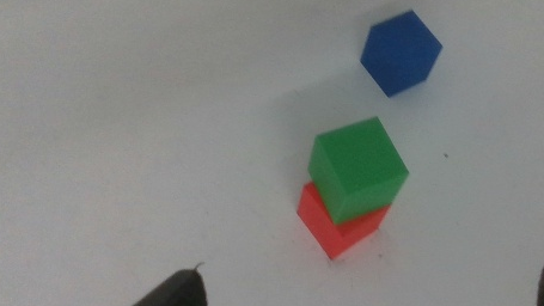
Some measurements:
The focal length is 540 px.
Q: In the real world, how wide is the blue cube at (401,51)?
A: Roughly 7.5 centimetres.
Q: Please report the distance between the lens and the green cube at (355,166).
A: Close to 37.0 centimetres.
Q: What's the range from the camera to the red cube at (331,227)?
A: Around 41.5 centimetres.
